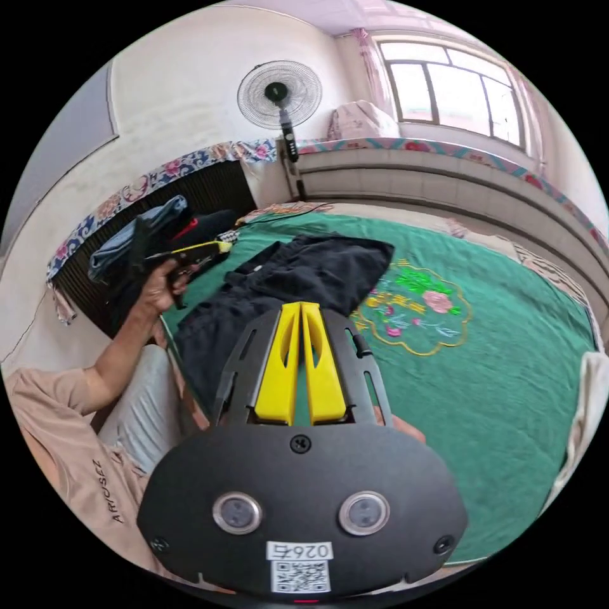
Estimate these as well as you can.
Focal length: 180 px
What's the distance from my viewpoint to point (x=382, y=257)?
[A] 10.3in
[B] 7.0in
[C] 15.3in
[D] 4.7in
C
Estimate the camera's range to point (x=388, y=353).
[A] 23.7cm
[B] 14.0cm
A
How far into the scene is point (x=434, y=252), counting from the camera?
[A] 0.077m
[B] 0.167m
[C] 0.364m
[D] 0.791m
C
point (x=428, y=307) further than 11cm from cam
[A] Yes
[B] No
A
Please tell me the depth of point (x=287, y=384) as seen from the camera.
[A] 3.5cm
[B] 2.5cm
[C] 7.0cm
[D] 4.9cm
C
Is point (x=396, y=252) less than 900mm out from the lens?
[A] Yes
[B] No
A
